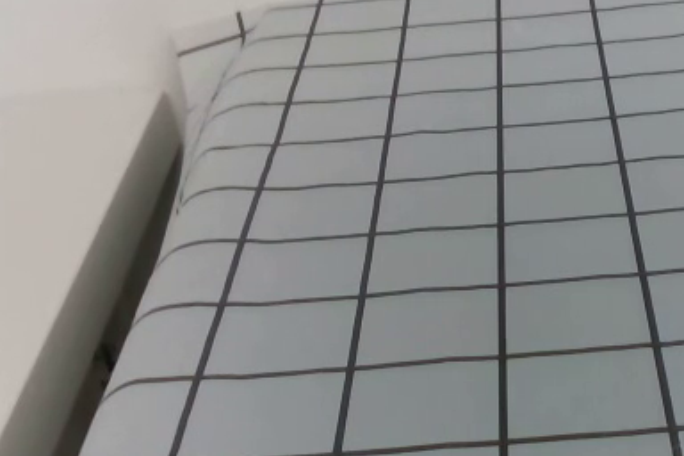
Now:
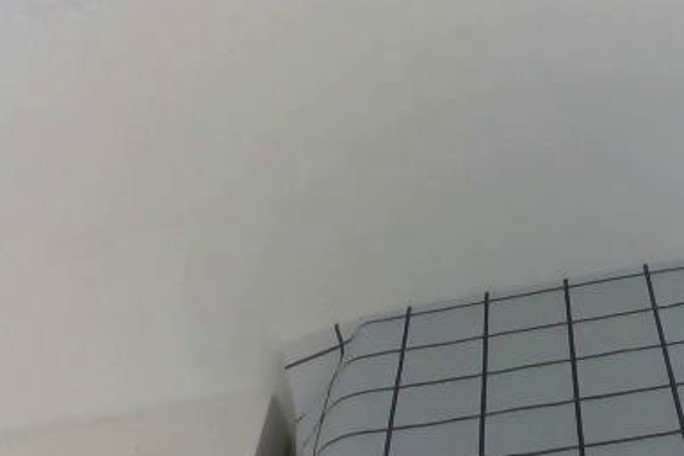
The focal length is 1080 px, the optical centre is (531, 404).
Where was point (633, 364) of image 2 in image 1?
[564, 57]
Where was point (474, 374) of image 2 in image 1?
[388, 60]
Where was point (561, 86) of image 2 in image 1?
out of view
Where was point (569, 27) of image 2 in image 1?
out of view
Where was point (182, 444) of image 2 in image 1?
[58, 129]
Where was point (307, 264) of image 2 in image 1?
out of view
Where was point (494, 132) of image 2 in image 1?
out of view
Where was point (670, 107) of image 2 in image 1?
out of view
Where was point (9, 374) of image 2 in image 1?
out of view
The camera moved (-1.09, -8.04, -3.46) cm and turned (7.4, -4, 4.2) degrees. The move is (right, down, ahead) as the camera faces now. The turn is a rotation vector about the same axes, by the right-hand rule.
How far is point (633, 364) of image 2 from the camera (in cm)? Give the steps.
Match in image 1: (564, 57)
Lens distortion: small
With the camera's turn undone = (564, 57) rotated by (-7.4, 4, -4.2) degrees = (618, 200)
Disparity in y = 200 − 364 = -164 px
Pixels from centre = 200 − 404 = -204 px
Depth = (focal length × move down − pixels from centre × move ahead) ÷ disparity = (1080 × (-8.04) − (-204) × (-3.46)) ÷ (-164) = (-8683.2 − 705.84) ÷ (-164) = -9389.04 ÷ (-164) = 57.3 cm
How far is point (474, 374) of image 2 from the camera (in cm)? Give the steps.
Match in image 1: (388, 60)
Lens distortion: small
With the camera's turn undone = (388, 60) rotated by (-7.4, 4, -4.2) degrees = (449, 218)
Disparity in y = 218 − 374 = -156 px
Pixels from centre = 218 − 404 = -186 px
Depth = (focal length × move down − pixels from centre × move ahead) ÷ disparity = (1080 × (-8.04) − (-186) × (-3.46)) ÷ (-156) = (-8683.2 − 643.56) ÷ (-156) = -9326.76 ÷ (-156) = 59.8 cm
